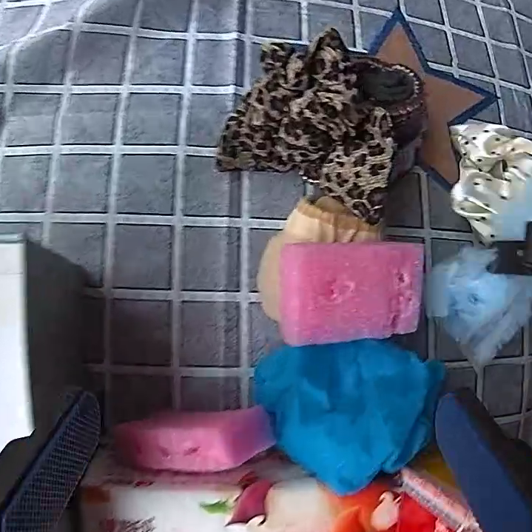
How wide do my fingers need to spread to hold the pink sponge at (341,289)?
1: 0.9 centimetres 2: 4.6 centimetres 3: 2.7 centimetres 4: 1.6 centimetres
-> 2
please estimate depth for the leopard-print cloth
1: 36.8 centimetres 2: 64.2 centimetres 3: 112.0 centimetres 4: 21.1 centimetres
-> 4
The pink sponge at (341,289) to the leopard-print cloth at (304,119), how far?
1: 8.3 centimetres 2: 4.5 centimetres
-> 1
